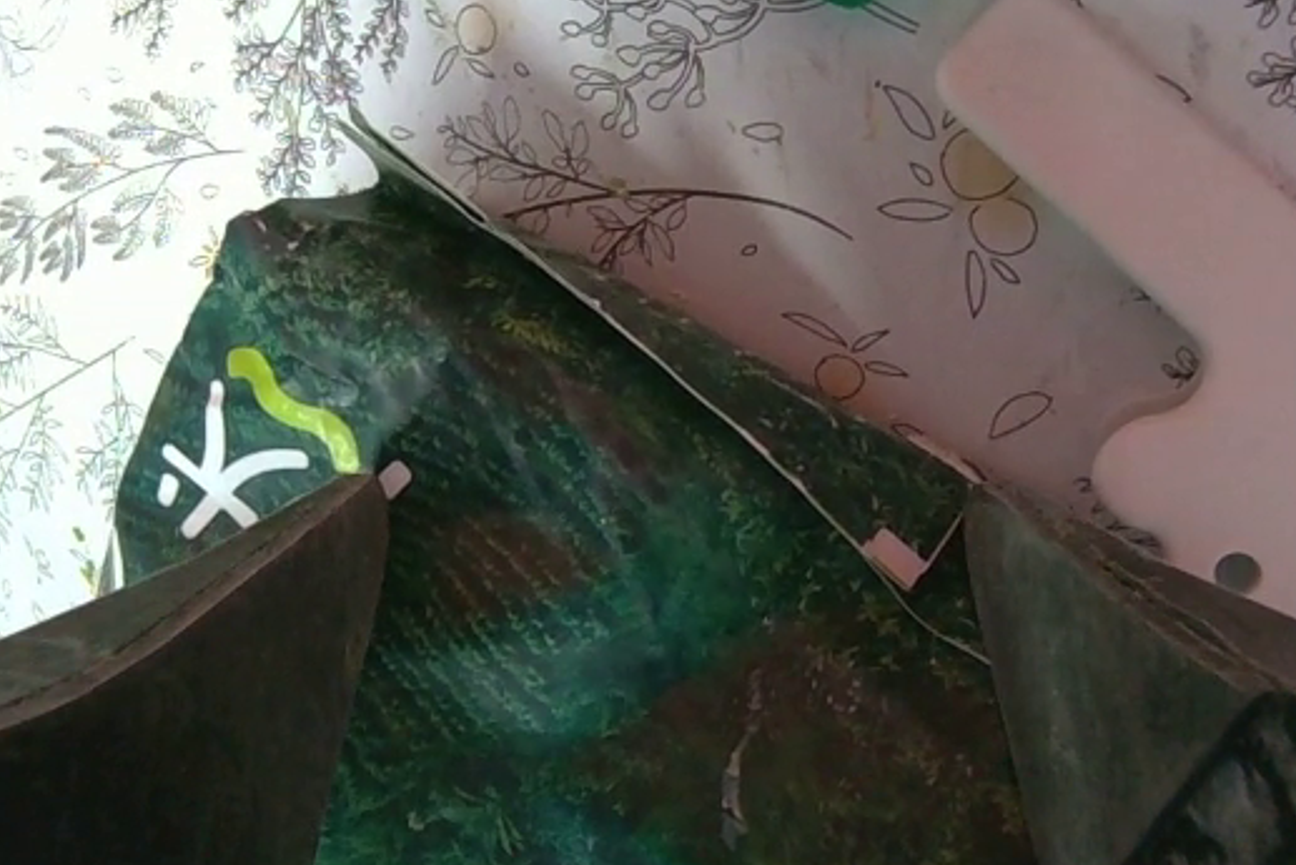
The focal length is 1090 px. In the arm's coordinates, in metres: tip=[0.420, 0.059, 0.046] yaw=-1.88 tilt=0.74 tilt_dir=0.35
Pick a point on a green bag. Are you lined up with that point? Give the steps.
Green bag: at (675, 763)
Spot straight below the gripper: (676, 501)
Gap right in the picture ≈ 0.006 m
Gap up in the picture ≈ -0.032 m
Picture right, in the arm's axes = (cos(yaw), sin(yaw)) = (cos(-1.88), sin(-1.88)) = (-0.304, -0.953)
Picture up, in the arm's axes = (-sin(yaw), cos(yaw)) = (0.953, -0.304)
Move = gap right × picture right + gap up × picture up = 0.006 × (-0.304, -0.953) + (-0.032) × (0.953, -0.304) = (-0.032, 0.004) m
Goal = tip + move = (0.420, 0.059) + (-0.032, 0.004) = (0.388, 0.063) m
Distance to move = √((-0.032)² + 0.004²) = 0.032 m
Lined up (within 0.02 m)? 0.032 ≥ 0.02, so no
